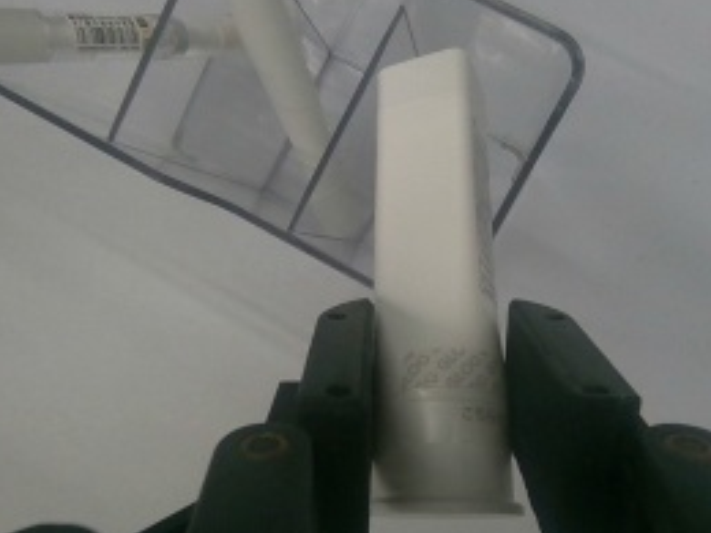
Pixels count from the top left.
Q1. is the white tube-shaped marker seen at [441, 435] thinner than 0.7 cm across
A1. No.

